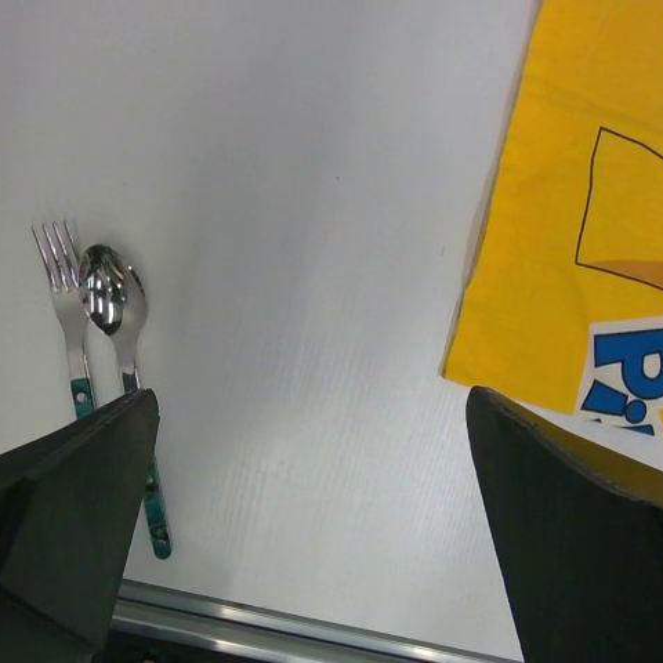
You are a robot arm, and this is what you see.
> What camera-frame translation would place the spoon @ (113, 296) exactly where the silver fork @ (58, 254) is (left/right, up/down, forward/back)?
left 1.5 in, up 1.1 in, forward 0.2 in
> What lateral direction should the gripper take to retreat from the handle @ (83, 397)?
right
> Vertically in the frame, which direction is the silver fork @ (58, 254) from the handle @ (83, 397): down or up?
up
